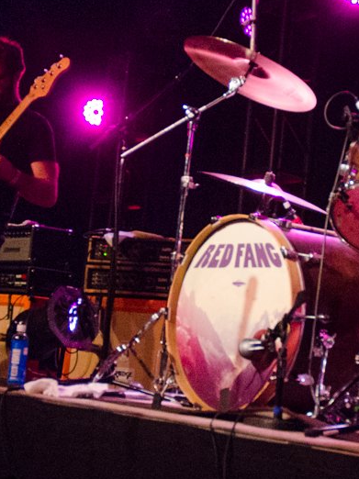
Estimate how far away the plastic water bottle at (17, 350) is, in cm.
486.3
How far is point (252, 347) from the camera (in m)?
3.254
